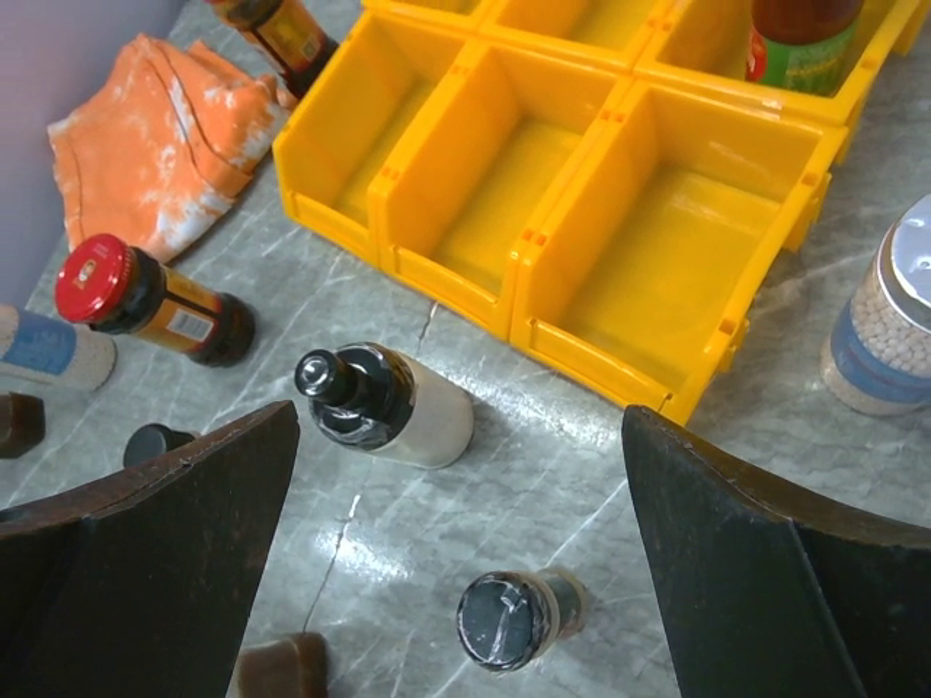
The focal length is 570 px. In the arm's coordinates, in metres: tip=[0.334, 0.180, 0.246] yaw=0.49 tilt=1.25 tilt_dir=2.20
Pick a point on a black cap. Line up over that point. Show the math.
Black cap: pixel (502, 618)
Where the gripper would land: (614, 496)
Error right in the image ≈ -0.035 m
Error up in the image ≈ -0.061 m
Image right, in the arm's axes = (cos(yaw), sin(yaw)) = (cos(0.49), sin(0.49)) = (0.882, 0.471)
Image up, in the arm's axes = (-sin(yaw), cos(yaw)) = (-0.471, 0.882)
Move = error right * image right + error up * image up = -0.035 * (0.882, 0.471) + (-0.061) * (-0.471, 0.882) = (-0.002, -0.070) m
Target = tip + move = (0.334, 0.180) + (-0.002, -0.070) = (0.332, 0.110) m
Distance to move = sqrt((-0.002)^2 + (-0.070)^2) = 0.070 m
Lined up before the move (within 0.02 m)? 0.070 >= 0.02, so no
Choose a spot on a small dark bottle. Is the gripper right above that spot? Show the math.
Small dark bottle: pixel (380, 403)
Where the gripper would land: (614, 496)
Error right in the image ≈ -0.100 m
Error up in the image ≈ 0.041 m
Image right, in the arm's axes = (cos(yaw), sin(yaw)) = (cos(0.49), sin(0.49)) = (0.882, 0.471)
Image up, in the arm's axes = (-sin(yaw), cos(yaw)) = (-0.471, 0.882)
Move = error right * image right + error up * image up = -0.100 * (0.882, 0.471) + 0.041 * (-0.471, 0.882) = (-0.108, -0.011) m
Target = tip + move = (0.334, 0.180) + (-0.108, -0.011) = (0.226, 0.169) m
Distance to move = sqrt((-0.108)^2 + (-0.011)^2) = 0.109 m
Lined up (within 0.02 m)? 0.109 >= 0.02, so no
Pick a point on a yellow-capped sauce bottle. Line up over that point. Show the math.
Yellow-capped sauce bottle: pixel (800, 37)
Where the gripper would land: (614, 496)
Error right in the image ≈ 0.130 m
Error up in the image ≈ 0.221 m
Image right, in the arm's axes = (cos(yaw), sin(yaw)) = (cos(0.49), sin(0.49)) = (0.882, 0.471)
Image up, in the arm's axes = (-sin(yaw), cos(yaw)) = (-0.471, 0.882)
Move = error right * image right + error up * image up = 0.130 * (0.882, 0.471) + 0.221 * (-0.471, 0.882) = (0.011, 0.256) m
Target = tip + move = (0.334, 0.180) + (0.011, 0.256) = (0.345, 0.436) m
Distance to move = sqrt(0.011^2 + 0.256^2) = 0.256 m
Lined up before the move (within 0.02 m)? 0.256 >= 0.02, so no
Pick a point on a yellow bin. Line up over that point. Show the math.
Yellow bin: pixel (645, 268)
Where the gripper would land: (614, 496)
Error right in the image ≈ 0.032 m
Error up in the image ≈ 0.149 m
Image right, in the arm's axes = (cos(yaw), sin(yaw)) = (cos(0.49), sin(0.49)) = (0.882, 0.471)
Image up, in the arm's axes = (-sin(yaw), cos(yaw)) = (-0.471, 0.882)
Move = error right * image right + error up * image up = 0.032 * (0.882, 0.471) + 0.149 * (-0.471, 0.882) = (-0.042, 0.146) m
Target = tip + move = (0.334, 0.180) + (-0.042, 0.146) = (0.292, 0.326) m
Distance to move = sqrt((-0.042)^2 + 0.146^2) = 0.152 m
Lined up before the move (within 0.02 m)? 0.152 >= 0.02, so no
